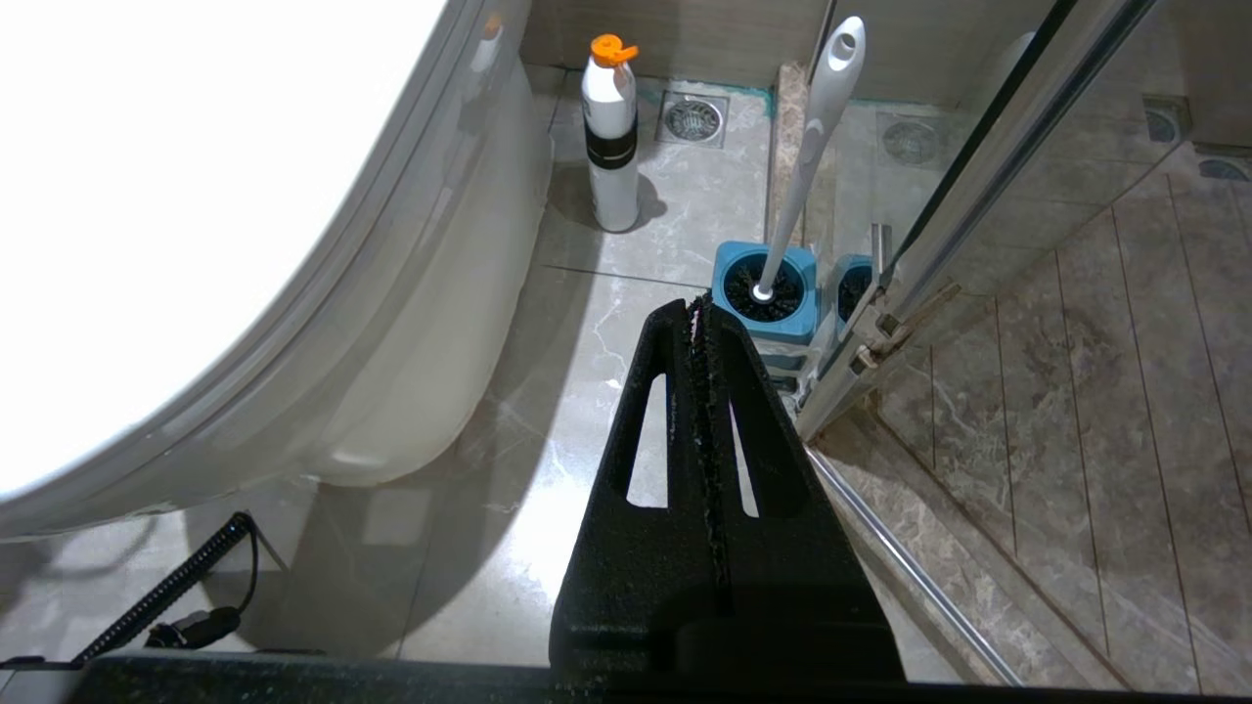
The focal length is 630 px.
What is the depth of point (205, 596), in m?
0.664
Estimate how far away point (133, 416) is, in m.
0.290
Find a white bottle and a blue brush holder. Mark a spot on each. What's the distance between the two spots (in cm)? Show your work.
White bottle: pixel (612, 146), depth ≈ 68.2 cm
Blue brush holder: pixel (767, 298), depth ≈ 60.8 cm
Difference in the image plane ≈ 22.9 cm
Depth difference = 68.2 - 60.8 = 7.4 cm
Total distance = sqrt(difference in the image plane^2 + depth difference^2) = sqrt(22.9^2 + 7.4^2) = 24.1 cm
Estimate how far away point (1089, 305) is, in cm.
76.2
